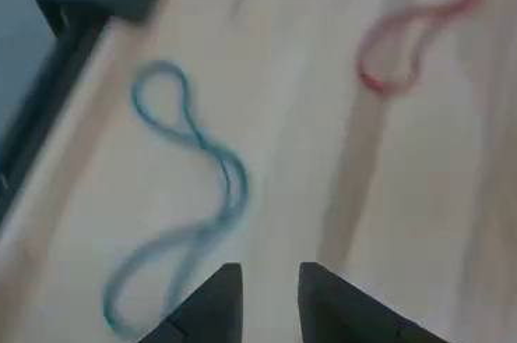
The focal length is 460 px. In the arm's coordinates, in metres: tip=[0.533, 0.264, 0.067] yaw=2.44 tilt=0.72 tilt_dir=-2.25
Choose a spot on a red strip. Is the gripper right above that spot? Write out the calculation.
Red strip: pixel (439, 13)
Where the gripper would land: (258, 314)
Gap right in the picture ≈ 0.090 m
Gap up in the picture ≈ 0.141 m
Picture right, in the arm's axes = (cos(yaw), sin(yaw)) = (cos(2.44), sin(2.44)) = (-0.764, 0.645)
Picture up, in the arm's axes = (-sin(yaw), cos(yaw)) = (-0.645, -0.764)
Move = gap right · picture right + gap up · picture up = 0.090 · (-0.764, 0.645) + 0.141 · (-0.645, -0.764) = (-0.160, -0.050) m
Goal = tip + move = (0.533, 0.264) + (-0.160, -0.050) = (0.373, 0.214) m
Length of the move = √((-0.160)² + (-0.050)²) = 0.168 m
Lined up (within 0.02 m)? 0.168 ≥ 0.02, so no
